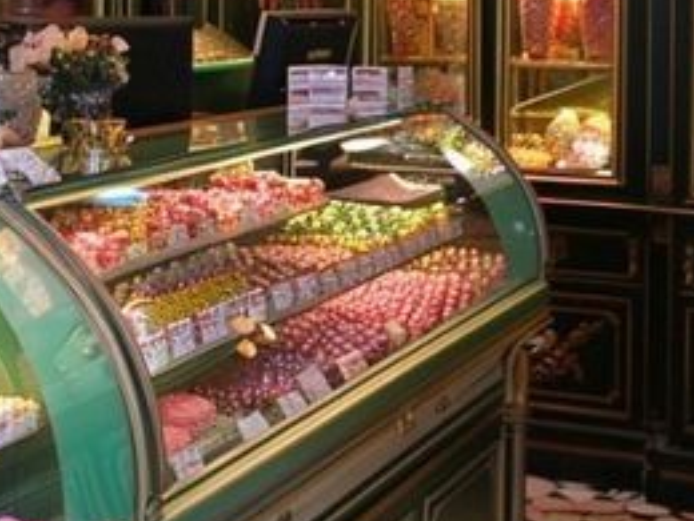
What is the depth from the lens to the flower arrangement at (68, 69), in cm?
315.1
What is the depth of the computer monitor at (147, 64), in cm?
370.6
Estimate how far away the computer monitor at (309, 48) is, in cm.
423.4
